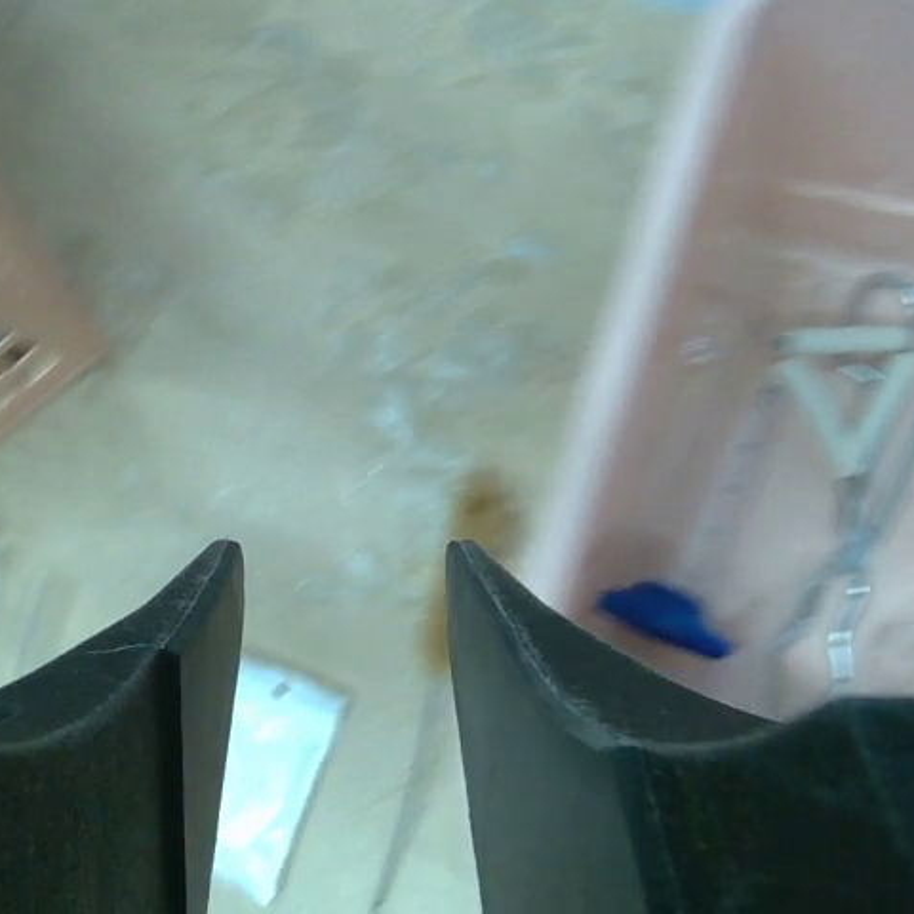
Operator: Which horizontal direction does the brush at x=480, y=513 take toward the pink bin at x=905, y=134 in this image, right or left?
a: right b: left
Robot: a
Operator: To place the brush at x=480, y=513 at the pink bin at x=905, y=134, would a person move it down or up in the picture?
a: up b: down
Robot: a
